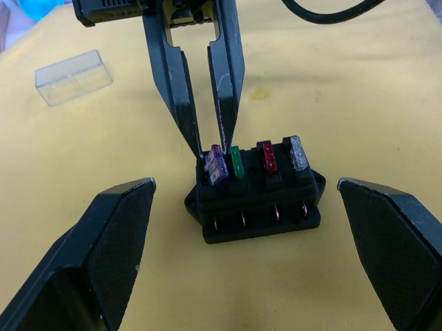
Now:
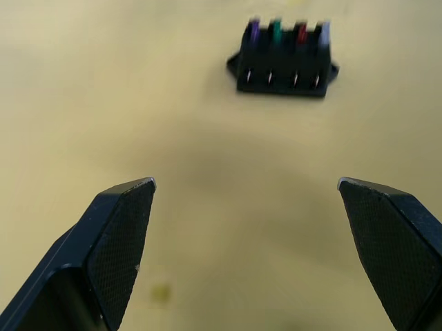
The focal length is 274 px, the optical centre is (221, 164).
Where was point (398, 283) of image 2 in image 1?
on the gripper
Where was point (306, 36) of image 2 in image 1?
[276, 158]
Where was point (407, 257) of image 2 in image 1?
on the gripper
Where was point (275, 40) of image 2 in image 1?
[238, 174]
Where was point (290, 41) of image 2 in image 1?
[256, 169]
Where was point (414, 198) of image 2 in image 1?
on the gripper
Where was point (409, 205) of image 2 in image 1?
on the gripper
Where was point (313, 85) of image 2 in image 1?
[302, 216]
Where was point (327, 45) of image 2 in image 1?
[305, 170]
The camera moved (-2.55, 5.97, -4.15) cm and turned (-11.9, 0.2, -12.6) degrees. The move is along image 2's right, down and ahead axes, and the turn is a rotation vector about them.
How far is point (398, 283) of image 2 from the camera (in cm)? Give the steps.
Match in image 1: it moves with the camera, so can't triangulate
Depth by eye ≈ 6.9 cm
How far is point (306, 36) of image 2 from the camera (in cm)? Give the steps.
Match in image 1: (276, 158)
Lens distortion: small
Without the rotation = (276, 158) rotated by (11.9, -0.2, 12.6) degrees = (283, 113)
Shift in y = 113 - 36 = 77 px
Pixels from centre = 113 - 164 = -51 px
Depth = (focal length · move down - pixels from centre · move ahead) / shift = (274 · 5.97 - (-51) · (-4.15)) / 77 = (1635.78 - 211.65) / 77 = 1424.13 / 77 = 18.5 cm
